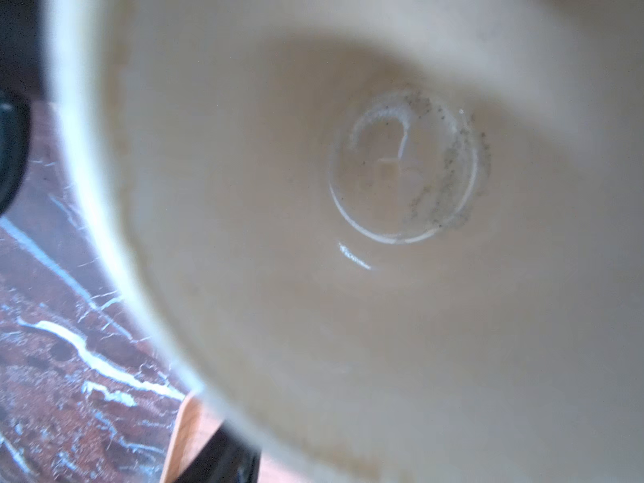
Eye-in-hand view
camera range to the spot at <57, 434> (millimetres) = 196
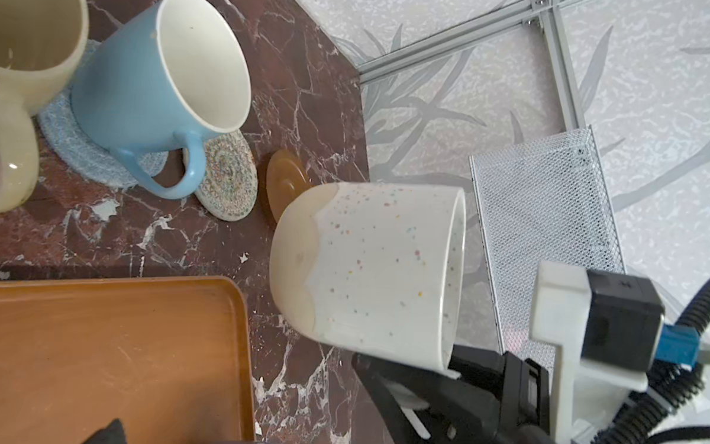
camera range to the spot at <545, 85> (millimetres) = 780
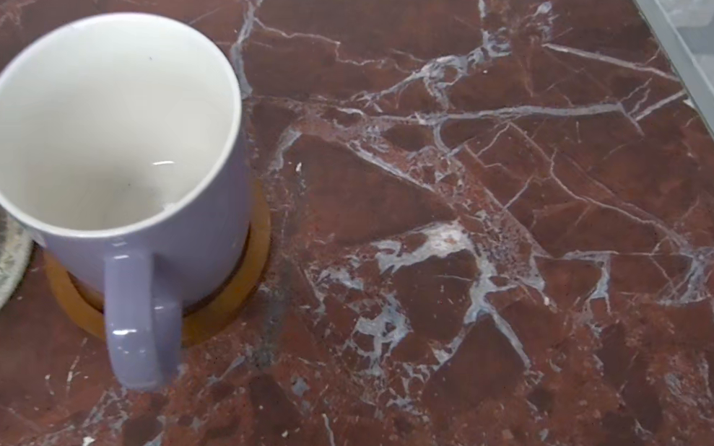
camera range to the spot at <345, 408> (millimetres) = 217
